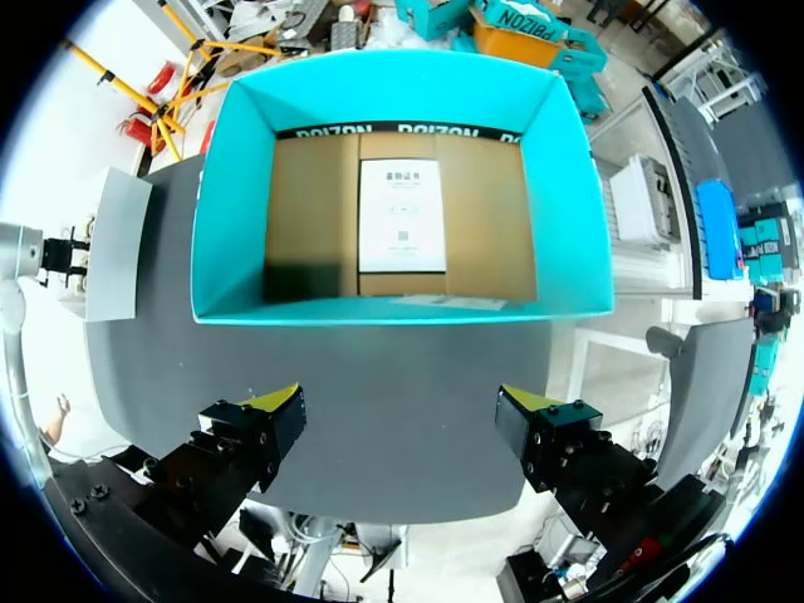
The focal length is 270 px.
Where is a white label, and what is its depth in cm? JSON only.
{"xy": [400, 189], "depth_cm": 34.8}
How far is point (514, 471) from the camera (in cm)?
35.9
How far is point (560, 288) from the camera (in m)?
0.29
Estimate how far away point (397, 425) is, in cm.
35.3
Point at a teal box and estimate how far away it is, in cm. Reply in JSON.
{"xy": [271, 103], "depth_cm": 25.2}
